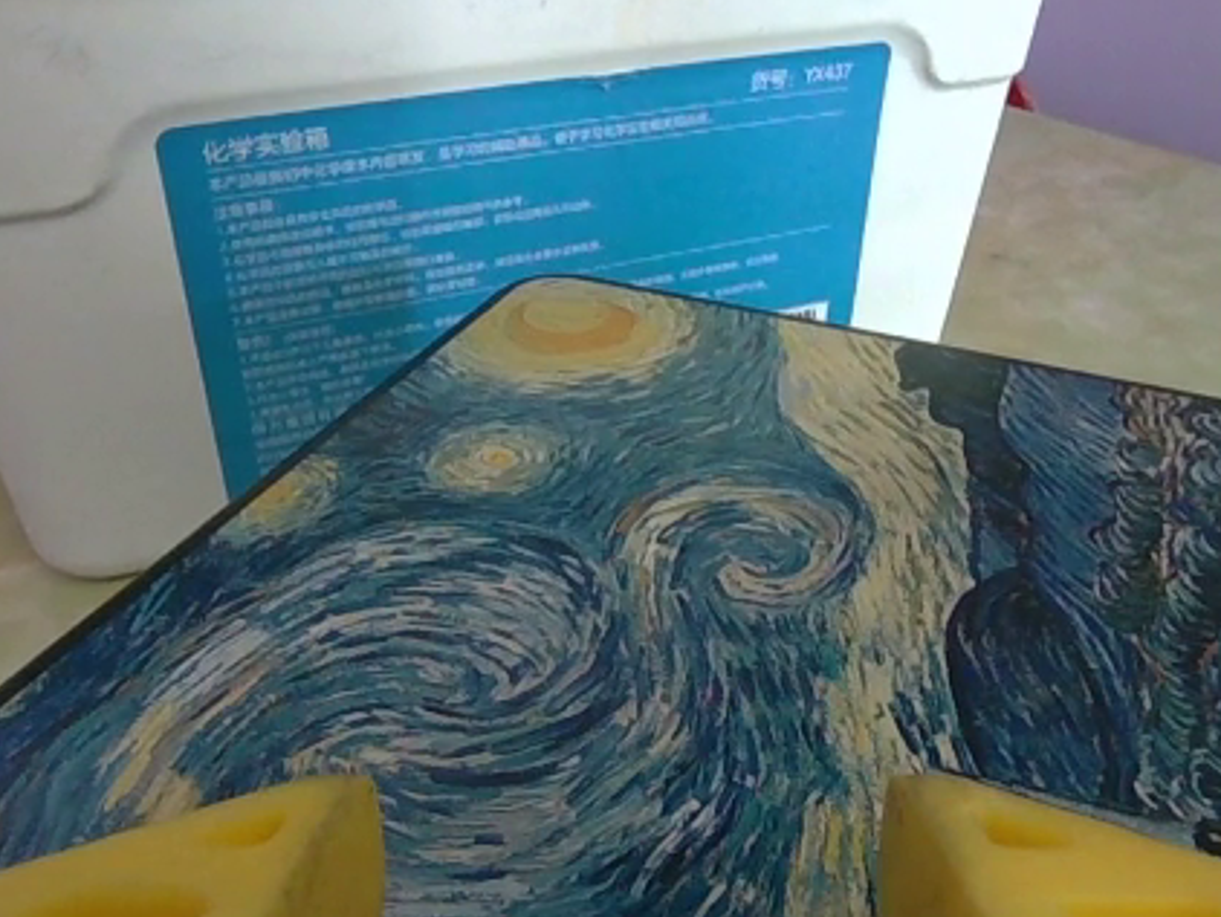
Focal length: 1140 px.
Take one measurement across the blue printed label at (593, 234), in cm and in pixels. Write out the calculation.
Real size: about 18.0 cm
Edges: (191, 313), (870, 181)
Size in pixels = sqrt((870 - 191)^2 + (313 - 181)^2) = 692 px
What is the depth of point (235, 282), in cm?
25.3
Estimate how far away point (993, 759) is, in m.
0.130
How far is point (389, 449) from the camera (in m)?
0.187
